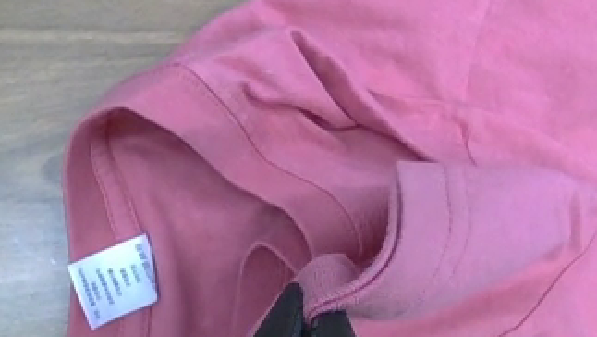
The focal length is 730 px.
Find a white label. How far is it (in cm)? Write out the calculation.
Pixel: (117, 276)
Edges: (77, 298), (152, 266)
Size in the image = √((152 - 77)² + (298 - 266)²) = 82 px
Real size ≈ 3.0 cm
Distance from the camera = focal length · real size / size in the image = 730 · 3.0 / 82 = 26.7 cm
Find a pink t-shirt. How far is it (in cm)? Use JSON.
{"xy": [592, 154], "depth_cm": 32.4}
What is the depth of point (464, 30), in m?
0.307
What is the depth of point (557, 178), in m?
0.265
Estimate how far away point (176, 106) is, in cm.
26.7
